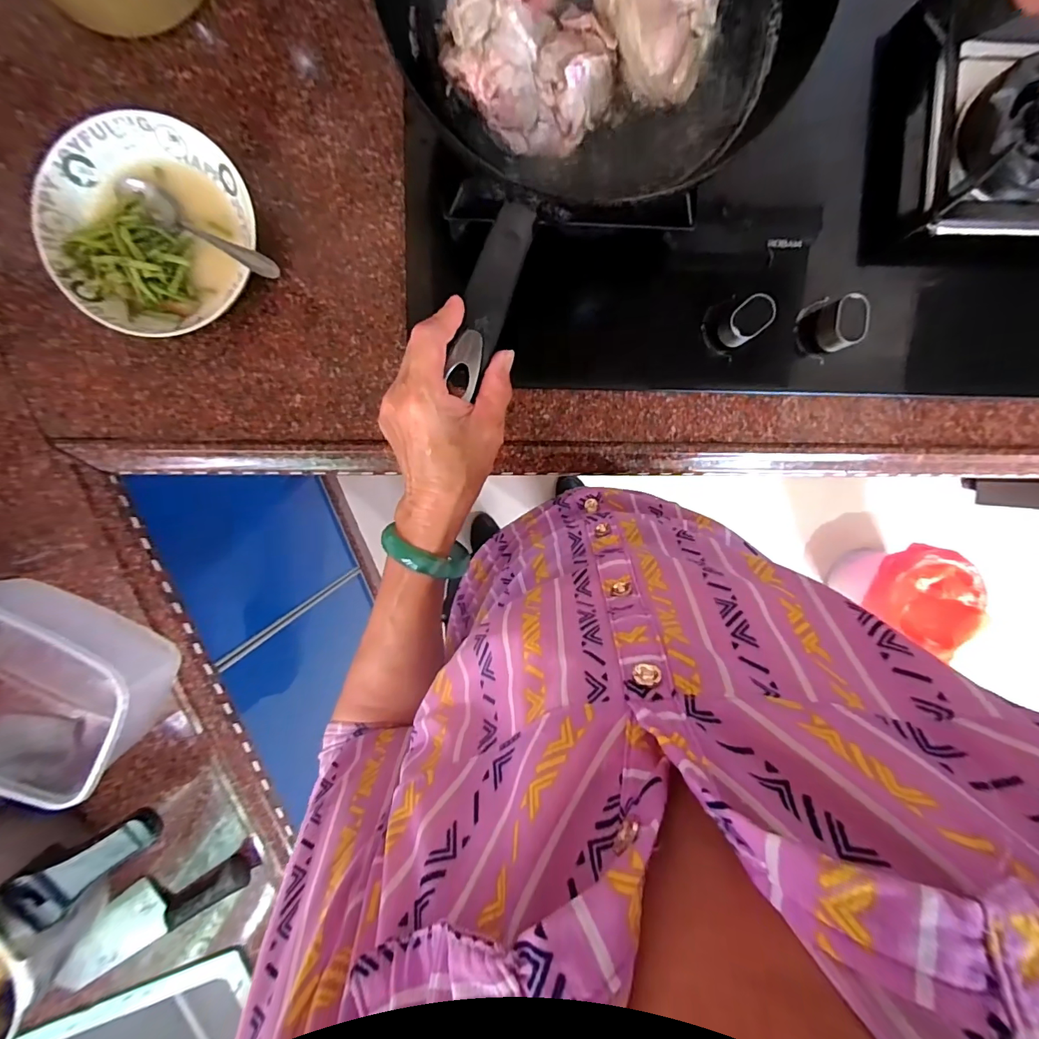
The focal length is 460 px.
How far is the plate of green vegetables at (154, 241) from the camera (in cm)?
42.6
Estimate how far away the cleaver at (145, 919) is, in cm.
51.1
